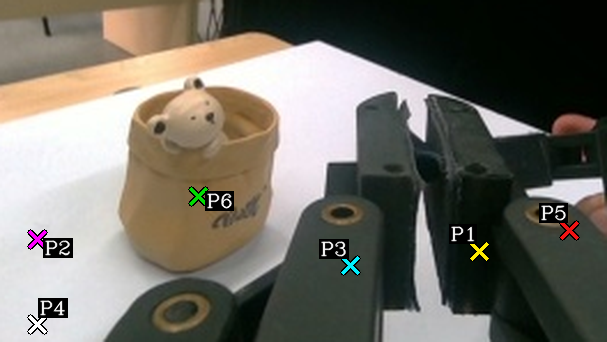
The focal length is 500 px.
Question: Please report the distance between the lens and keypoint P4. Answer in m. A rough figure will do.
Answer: 0.25

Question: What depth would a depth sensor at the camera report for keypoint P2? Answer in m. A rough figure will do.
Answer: 0.29

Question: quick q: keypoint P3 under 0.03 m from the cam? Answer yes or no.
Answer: no

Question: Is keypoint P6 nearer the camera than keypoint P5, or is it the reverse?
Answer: keypoint P5

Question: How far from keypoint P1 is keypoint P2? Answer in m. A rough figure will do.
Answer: 0.27

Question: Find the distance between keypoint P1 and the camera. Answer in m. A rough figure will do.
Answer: 0.08

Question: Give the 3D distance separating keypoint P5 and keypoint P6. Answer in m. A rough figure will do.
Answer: 0.21

